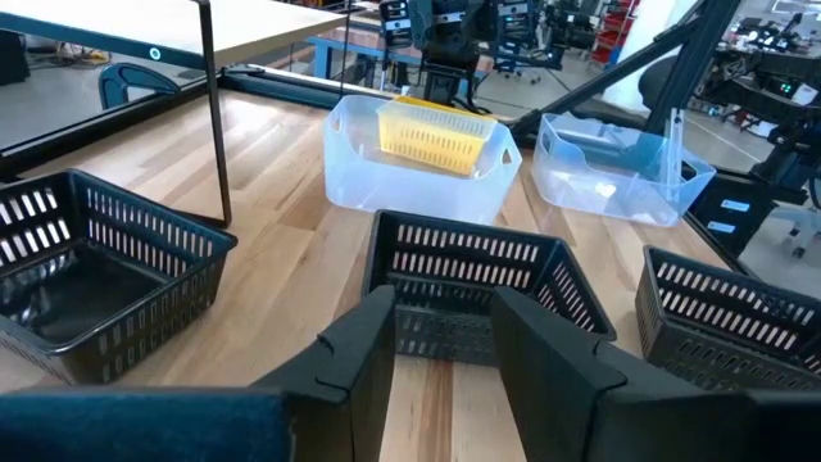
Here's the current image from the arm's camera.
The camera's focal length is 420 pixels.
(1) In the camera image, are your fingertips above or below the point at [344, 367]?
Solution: Above.
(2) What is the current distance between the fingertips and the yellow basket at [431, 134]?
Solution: About 44.6 cm.
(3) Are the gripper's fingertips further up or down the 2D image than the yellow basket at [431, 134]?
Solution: Down.
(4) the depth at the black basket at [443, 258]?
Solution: About 34.0 cm.
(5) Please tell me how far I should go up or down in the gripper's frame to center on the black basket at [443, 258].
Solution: Down: 7.9 cm.
